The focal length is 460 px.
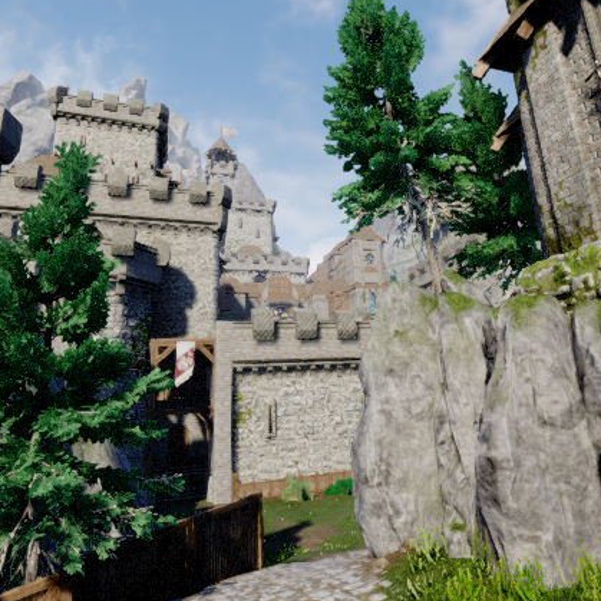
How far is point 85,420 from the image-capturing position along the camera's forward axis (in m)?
9.84

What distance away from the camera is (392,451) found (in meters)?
9.84

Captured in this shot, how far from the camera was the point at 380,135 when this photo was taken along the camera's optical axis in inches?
604

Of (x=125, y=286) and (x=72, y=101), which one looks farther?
(x=72, y=101)

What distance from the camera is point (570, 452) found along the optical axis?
6.51 metres

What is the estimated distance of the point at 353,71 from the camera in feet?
51.9

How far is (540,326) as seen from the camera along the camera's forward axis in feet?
24.8

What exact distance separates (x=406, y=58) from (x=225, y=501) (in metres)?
25.7

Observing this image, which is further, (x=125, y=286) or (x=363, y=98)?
(x=125, y=286)

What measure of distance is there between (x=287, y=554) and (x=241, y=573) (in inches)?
242

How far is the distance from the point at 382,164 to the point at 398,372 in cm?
686

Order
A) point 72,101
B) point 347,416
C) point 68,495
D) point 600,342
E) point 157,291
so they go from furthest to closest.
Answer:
point 72,101, point 157,291, point 347,416, point 68,495, point 600,342

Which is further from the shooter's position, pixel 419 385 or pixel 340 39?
pixel 340 39

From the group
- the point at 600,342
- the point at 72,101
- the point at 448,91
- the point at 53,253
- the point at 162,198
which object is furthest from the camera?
the point at 72,101

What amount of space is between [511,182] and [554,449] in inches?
473

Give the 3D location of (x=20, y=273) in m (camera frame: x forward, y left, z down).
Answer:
(10.96, 6.20, -0.68)

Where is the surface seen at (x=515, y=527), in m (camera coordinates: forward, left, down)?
(6.40, -3.01, 3.11)

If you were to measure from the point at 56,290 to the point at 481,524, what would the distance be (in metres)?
9.98

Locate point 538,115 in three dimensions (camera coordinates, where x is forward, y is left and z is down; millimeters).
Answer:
(9602, -5417, -4205)

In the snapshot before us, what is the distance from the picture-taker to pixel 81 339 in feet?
39.5

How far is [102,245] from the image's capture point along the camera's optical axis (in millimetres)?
31971

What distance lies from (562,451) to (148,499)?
26.9 meters

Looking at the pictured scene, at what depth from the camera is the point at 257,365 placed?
31.1m
